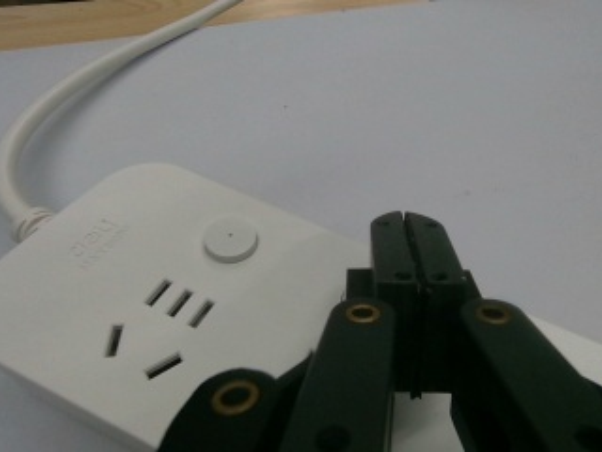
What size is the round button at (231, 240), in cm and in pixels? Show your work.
True size ≈ 1.4 cm
Edges: (204, 240), (256, 240)
Size in pixels = 256 - 204 = 52 px
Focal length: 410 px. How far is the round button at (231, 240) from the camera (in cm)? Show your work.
Depth = focal length · true size / size in pixels = 410 · 1.4 / 52 = 11.0 cm
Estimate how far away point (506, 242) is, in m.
0.17
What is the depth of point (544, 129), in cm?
22.3
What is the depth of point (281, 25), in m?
0.25
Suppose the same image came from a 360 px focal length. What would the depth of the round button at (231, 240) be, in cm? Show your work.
Depth = focal length · true size / size in pixels = 360 · 1.4 / 52 = 9.7 cm
